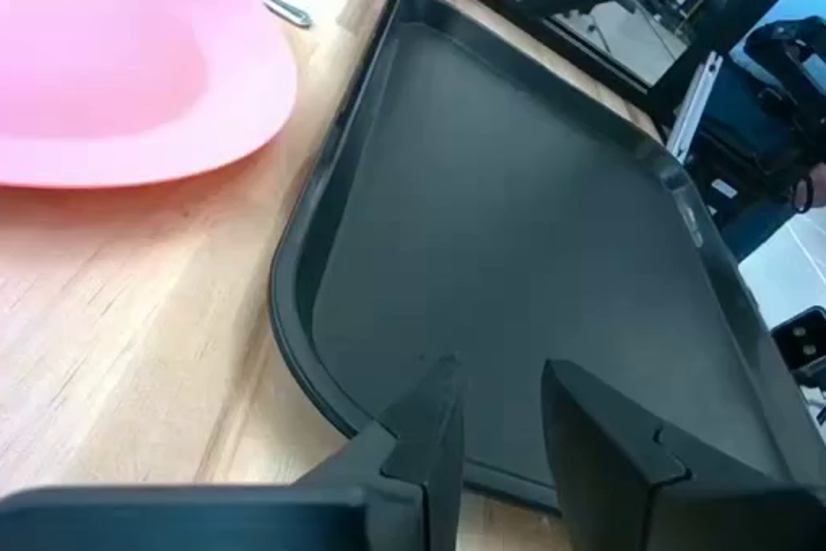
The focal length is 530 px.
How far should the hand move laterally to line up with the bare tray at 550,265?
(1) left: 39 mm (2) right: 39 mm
2
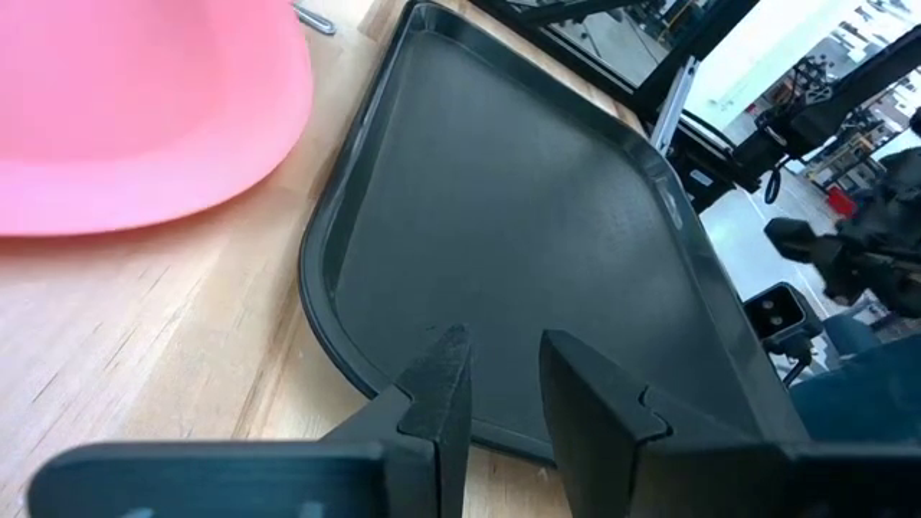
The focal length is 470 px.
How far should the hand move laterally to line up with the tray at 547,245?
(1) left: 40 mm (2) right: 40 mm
2
